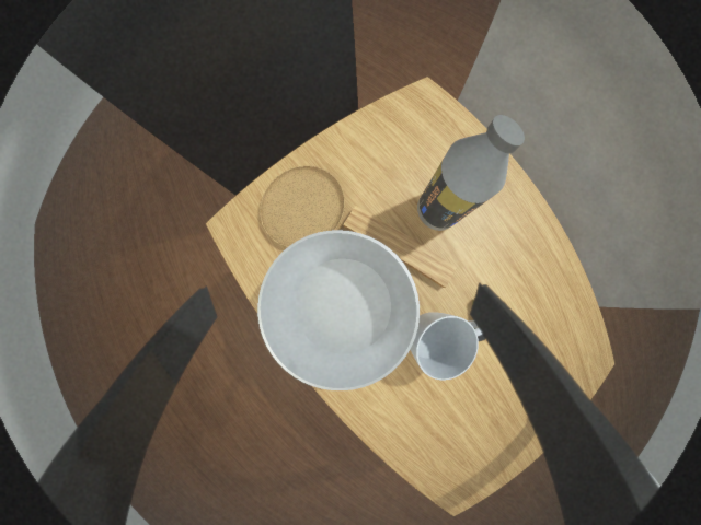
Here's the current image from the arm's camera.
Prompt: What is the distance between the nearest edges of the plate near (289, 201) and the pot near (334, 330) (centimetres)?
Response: About 1.7 centimeters.

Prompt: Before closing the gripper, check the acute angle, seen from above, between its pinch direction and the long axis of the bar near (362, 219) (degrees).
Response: About 33 deg.

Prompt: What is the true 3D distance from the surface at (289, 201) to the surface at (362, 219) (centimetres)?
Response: About 11.9 centimeters.

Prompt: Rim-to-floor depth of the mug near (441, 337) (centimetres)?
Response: About 7.6 centimeters.

